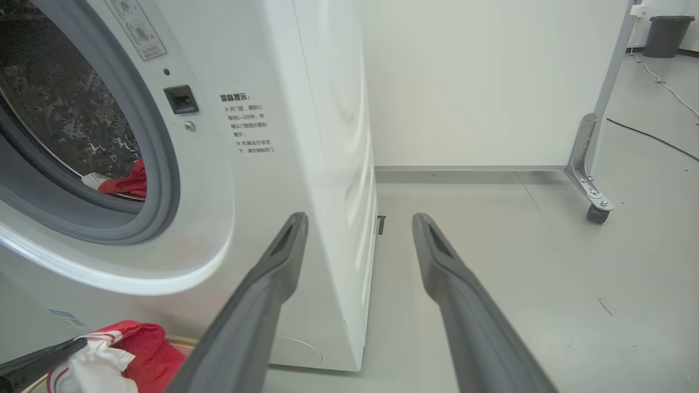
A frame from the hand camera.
In this image, the depth of pixel [338, 138] is roughly 32.5 centimetres.
In this image, the depth of pixel [156, 125] is roughly 22.6 centimetres.
In this image, the depth of the washing machine at [306, 137] is roughly 21.3 centimetres.
